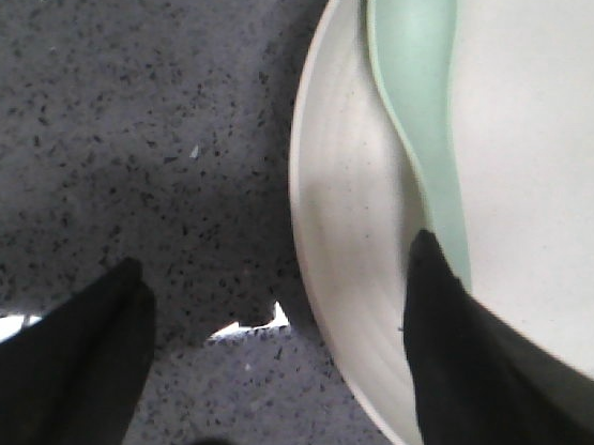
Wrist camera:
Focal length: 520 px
I need the actual distance from the spot at (360, 203) to the spot at (489, 289), not the on-screen one. (Unit: mm) Tell me briefly. -> Estimated: 61 mm.
For the spot at (198, 320) and the spot at (489, 289), whose distance to the camera is larger? Answer in a sentence. -> The spot at (489, 289) is further.
Depth ordering question: the spot at (567, 428) in front of the spot at (360, 203) relative to the camera? Write 1 for yes and 0 for no. -> 1
What's the depth of the spot at (178, 189) in this frame? (Unit: mm) Answer in a sentence. -> Its depth is about 171 mm.
So how far away from us is the spot at (263, 195) in this picture? (Unit: mm) Tell me briefly. -> 179 mm from the camera.
Would the spot at (387, 420) be more than 270 mm from the camera in this shot? Write 1 for yes and 0 for no. -> 0
